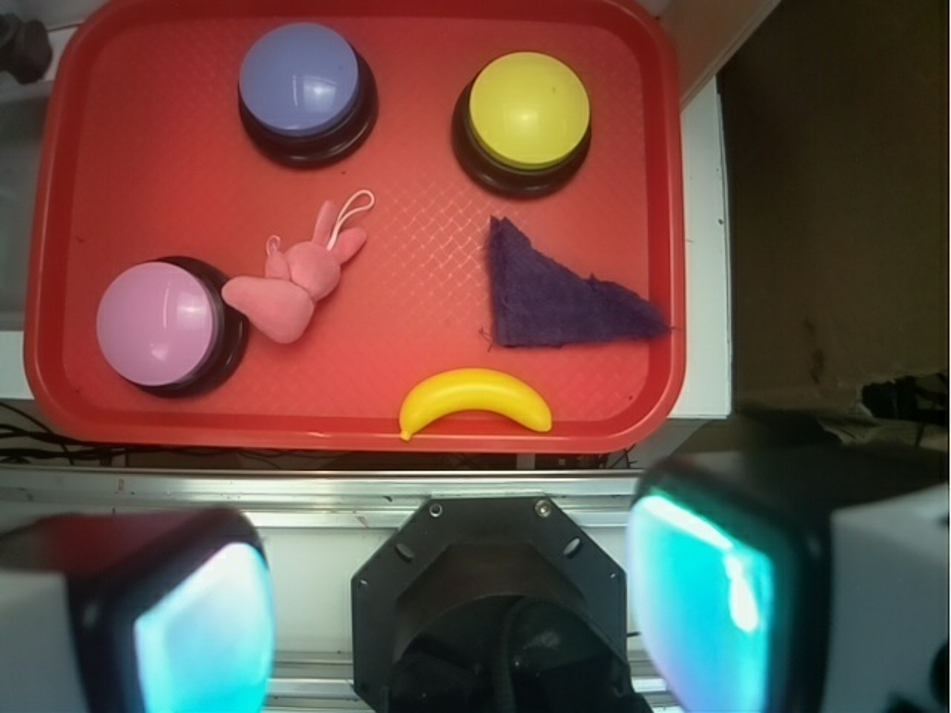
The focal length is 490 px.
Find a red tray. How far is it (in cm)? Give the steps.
Position in the image: (153, 171)
Opposite edges: (34, 226), (681, 226)
Size in pixels = 681 − 34 = 647 px
Physical size ≈ 41.2 cm
Distance from the camera = focal length × physical size / size in pixels = 490 × 41.2 / 647 = 31.2 cm
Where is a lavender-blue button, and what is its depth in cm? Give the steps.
Position in the image: (299, 82)
Opposite edges: (239, 80), (358, 80)
Size in pixels = 358 − 239 = 119 px
Physical size ≈ 7.1 cm
Distance from the camera = focal length × physical size / size in pixels = 490 × 7.1 / 119 = 29.2 cm
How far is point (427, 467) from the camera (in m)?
0.300
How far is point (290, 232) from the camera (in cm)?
30.6
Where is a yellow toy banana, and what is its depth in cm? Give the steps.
Position in the image: (461, 389)
Opposite edges: (401, 406), (540, 397)
Size in pixels = √((540 − 401)² + (406 − 397)²) = 139 px
Physical size ≈ 8.2 cm
Distance from the camera = focal length × physical size / size in pixels = 490 × 8.2 / 139 = 28.9 cm
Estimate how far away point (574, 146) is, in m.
0.290
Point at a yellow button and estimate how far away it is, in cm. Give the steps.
Position in the image: (529, 110)
Opposite edges: (470, 110), (589, 110)
Size in pixels = 589 − 470 = 119 px
Physical size ≈ 7.3 cm
Distance from the camera = focal length × physical size / size in pixels = 490 × 7.3 / 119 = 30.1 cm
